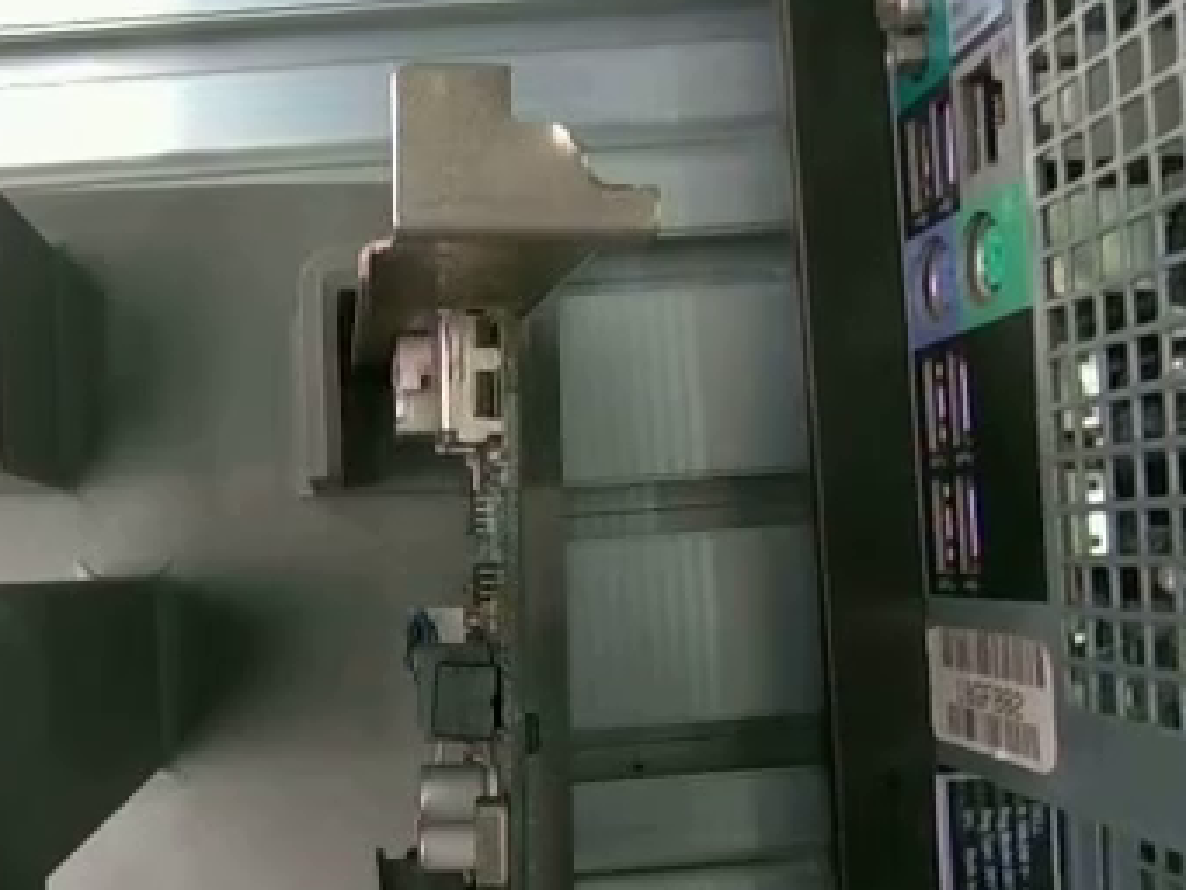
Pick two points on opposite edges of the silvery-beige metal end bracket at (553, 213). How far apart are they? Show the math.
True size ≈ 2.0 cm
Edges: (394, 213), (655, 213)
Size in the image = 655 - 394 = 261 px
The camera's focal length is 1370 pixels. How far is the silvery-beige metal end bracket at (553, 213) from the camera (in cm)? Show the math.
Distance = focal length · true size / size in the image = 1370 · 2.0 / 261 = 10.5 cm
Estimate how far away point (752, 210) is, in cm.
22.0
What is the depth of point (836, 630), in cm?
21.1
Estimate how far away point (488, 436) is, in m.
0.145
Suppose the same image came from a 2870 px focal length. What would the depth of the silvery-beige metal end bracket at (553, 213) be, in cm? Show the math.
Distance = focal length · true size / size in the image = 2870 · 2.0 / 261 = 22.0 cm
